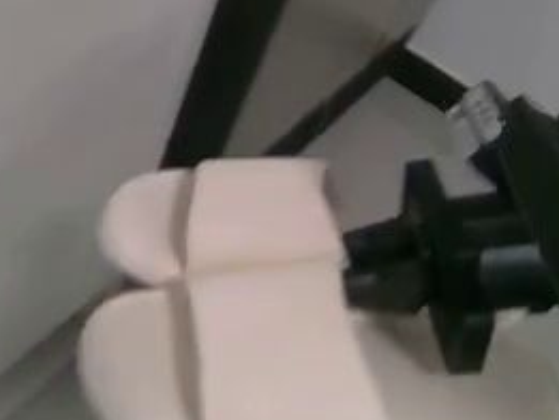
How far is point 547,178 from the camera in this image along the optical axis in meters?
0.119

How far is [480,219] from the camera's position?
1.145ft

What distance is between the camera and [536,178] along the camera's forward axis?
0.123m

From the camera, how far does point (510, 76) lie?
1.464m

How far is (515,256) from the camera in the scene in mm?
342

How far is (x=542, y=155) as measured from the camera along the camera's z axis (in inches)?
4.75

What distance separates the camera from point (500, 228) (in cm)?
34.6

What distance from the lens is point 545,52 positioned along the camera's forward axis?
4.622ft

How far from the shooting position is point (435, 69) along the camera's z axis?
154.1 centimetres
